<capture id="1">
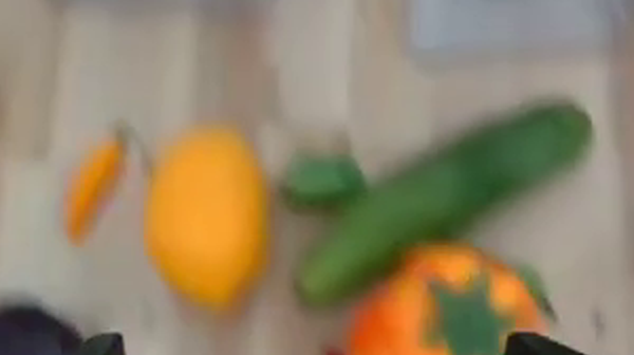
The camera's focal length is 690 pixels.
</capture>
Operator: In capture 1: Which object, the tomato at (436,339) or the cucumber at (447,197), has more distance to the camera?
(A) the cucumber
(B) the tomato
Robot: (A) the cucumber
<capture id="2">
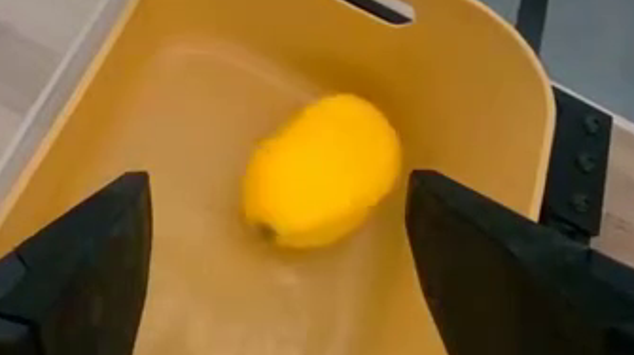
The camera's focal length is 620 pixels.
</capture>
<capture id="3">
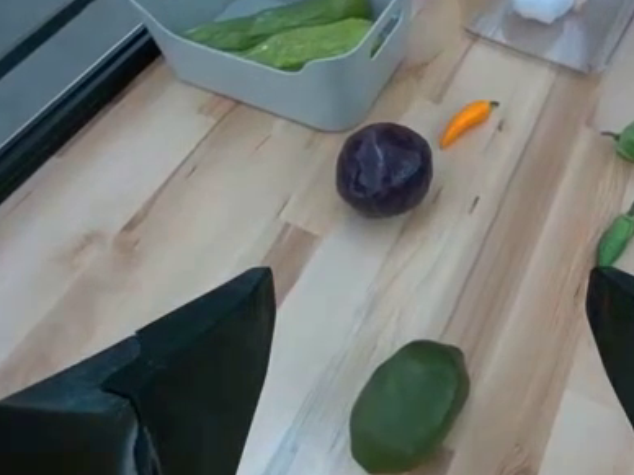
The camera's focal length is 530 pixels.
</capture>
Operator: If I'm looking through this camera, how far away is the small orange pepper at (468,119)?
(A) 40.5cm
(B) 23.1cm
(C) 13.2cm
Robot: (A) 40.5cm
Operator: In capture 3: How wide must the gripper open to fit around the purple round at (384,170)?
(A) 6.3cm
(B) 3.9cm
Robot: (A) 6.3cm
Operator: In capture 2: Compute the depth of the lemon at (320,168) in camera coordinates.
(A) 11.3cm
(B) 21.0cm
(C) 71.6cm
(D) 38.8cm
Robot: (B) 21.0cm
